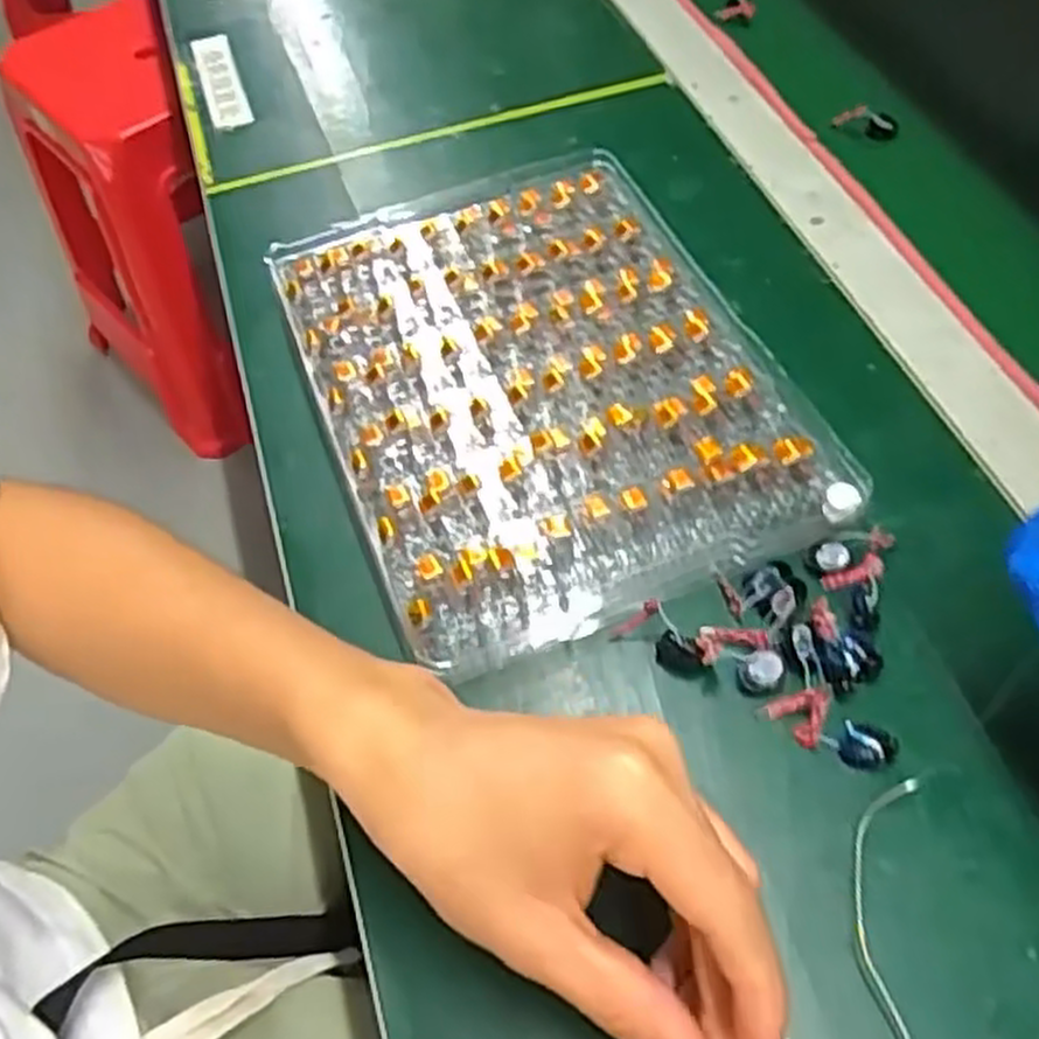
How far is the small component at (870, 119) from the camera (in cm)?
56.0
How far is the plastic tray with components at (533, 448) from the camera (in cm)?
43.7
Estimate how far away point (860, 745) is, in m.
0.33
